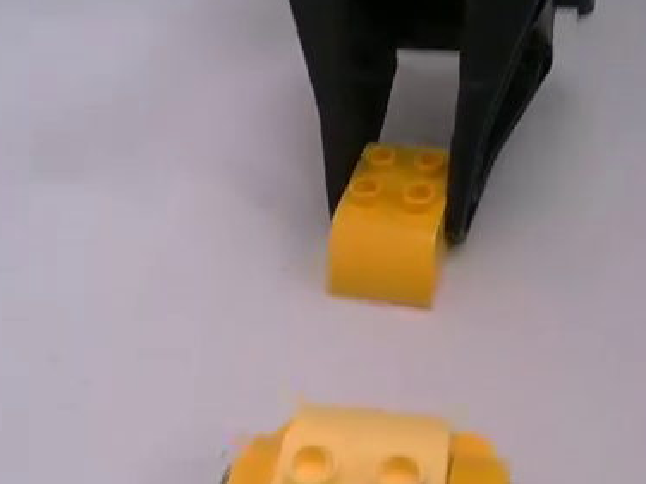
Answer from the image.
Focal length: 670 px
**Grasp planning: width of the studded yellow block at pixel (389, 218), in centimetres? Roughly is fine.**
The studded yellow block at pixel (389, 218): about 3 centimetres.

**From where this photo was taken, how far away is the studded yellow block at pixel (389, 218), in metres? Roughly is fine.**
Looks like 0.19 metres.

